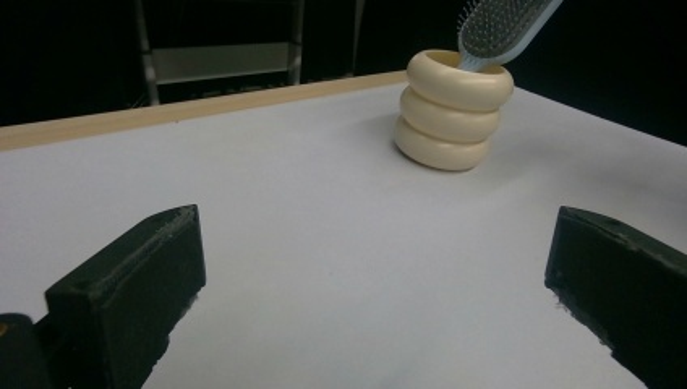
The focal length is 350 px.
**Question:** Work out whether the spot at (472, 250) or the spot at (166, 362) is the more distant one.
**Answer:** spot at (472, 250)

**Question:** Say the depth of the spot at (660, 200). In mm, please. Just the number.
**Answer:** 383

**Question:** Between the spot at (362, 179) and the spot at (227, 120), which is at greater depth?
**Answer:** spot at (227, 120)

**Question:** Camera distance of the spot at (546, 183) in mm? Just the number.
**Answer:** 375

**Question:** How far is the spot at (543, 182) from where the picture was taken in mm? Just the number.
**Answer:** 379

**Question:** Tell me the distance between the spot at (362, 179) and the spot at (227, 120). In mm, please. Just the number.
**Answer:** 170

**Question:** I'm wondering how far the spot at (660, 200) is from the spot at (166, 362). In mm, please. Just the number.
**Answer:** 489

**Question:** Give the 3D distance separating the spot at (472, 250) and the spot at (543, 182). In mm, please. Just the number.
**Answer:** 169

